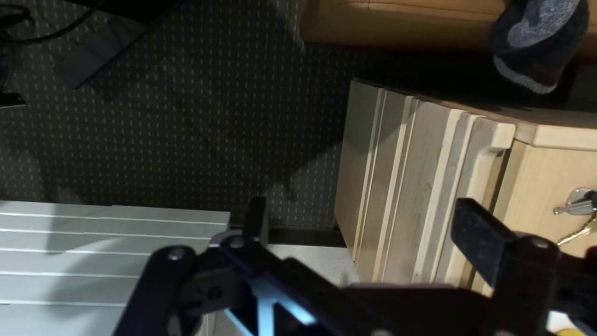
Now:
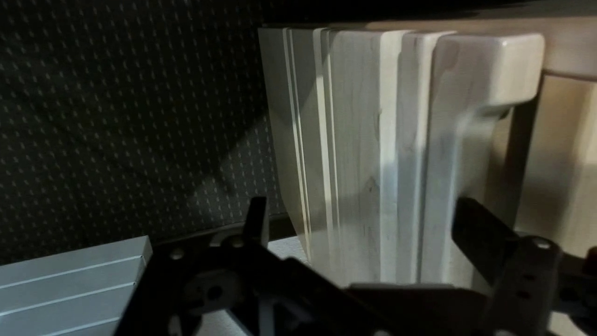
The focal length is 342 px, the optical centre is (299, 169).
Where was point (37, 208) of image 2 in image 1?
[150, 173]
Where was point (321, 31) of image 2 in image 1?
[412, 98]
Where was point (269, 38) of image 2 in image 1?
[363, 91]
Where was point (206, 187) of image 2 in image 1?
[275, 190]
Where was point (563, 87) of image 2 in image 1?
[519, 146]
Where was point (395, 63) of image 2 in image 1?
[455, 124]
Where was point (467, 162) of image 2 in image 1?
[479, 172]
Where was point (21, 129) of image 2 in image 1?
[161, 113]
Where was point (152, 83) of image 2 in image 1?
[260, 102]
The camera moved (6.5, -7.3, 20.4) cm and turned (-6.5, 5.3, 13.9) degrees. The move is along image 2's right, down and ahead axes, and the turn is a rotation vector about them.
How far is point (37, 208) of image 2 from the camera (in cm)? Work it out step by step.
Match in image 1: (150, 173)
Lens distortion: small
Without the rotation = (150, 173) rotated by (6.5, -5.3, -13.9) degrees = (112, 175)
Shift in x = 112 - 37 = 75 px
Pixels from centre = 112 - 299 = -187 px
Depth = (focal length * move right - pixels from centre * move ahead) / shift = (342 * 6.5 - (-187) * 20.4) / 75 = (2223 - (-3814.8)) / 75 = 6037.8 / 75 = 80.5 cm
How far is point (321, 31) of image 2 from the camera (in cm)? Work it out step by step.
Match in image 1: (412, 98)
Lens distortion: small
Without the rotation = (412, 98) rotated by (6.5, -5.3, -13.9) degrees = (356, 37)
Shift in x = 356 - 321 = 35 px
Pixels from centre = 356 - 299 = 57 px
Depth = (focal length * move right - pixels from centre * move ahead) / shift = (342 * 6.5 - 57 * 20.4) / 35 = (2223 - 1162.8) / 35 = 1060.2 / 35 = 30.3 cm
